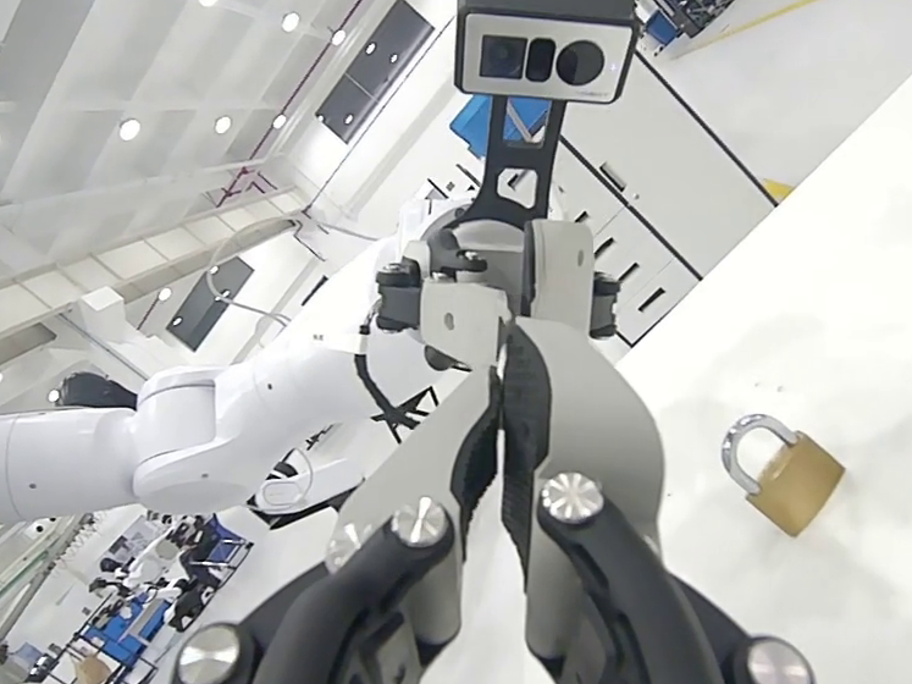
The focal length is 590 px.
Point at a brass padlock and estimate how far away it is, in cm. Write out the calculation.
Location: (789, 478)
Edge pixels: (749, 501), (803, 434)
Span in pixels = √((803 - 749)² + (501 - 434)²) = 86 px
Physical span ≈ 4.3 cm
Distance from the camera = focal length · physical span / span in pixels = 590 · 4.3 / 86 = 29.5 cm
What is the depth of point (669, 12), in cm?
503.8
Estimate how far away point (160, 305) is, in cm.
554.4
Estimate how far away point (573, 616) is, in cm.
8.6
